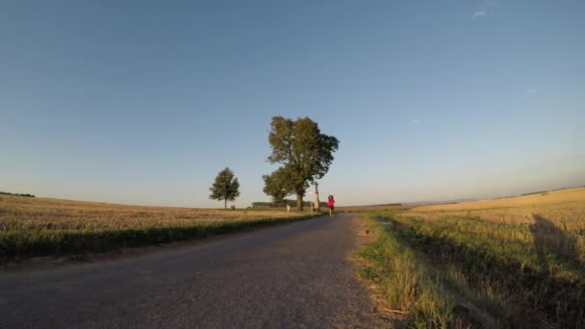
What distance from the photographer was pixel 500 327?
8.68ft

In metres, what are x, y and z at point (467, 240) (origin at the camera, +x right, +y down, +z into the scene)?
(4.78, 2.09, 7.64)

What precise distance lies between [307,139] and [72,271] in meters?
31.8

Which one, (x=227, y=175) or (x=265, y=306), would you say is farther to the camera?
(x=227, y=175)

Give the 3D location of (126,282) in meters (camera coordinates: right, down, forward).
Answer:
(-2.49, 1.77, 4.18)

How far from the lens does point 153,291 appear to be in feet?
11.9

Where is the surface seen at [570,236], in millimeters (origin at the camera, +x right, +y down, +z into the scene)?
(7589, 1960, 7637)

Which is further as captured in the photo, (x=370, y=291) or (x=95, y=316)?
(x=370, y=291)

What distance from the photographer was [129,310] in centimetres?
297

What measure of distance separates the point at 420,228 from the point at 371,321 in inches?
353

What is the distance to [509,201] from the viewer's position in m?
41.5

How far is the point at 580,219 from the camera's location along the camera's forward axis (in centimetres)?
1220

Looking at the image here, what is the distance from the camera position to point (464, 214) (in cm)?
2109

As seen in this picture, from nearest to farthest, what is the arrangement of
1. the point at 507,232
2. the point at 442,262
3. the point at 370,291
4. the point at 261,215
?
the point at 370,291 < the point at 442,262 < the point at 507,232 < the point at 261,215

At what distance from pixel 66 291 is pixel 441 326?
4.51 m

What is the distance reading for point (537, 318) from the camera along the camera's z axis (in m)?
3.60

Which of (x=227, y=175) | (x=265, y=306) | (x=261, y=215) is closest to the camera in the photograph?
(x=265, y=306)

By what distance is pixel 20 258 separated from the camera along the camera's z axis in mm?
6043

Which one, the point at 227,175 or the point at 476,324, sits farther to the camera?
the point at 227,175

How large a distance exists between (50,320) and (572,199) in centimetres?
4394

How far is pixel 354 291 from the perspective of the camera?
364 centimetres

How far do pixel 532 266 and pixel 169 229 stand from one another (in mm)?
10359

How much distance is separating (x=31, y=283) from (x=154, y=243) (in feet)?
16.8
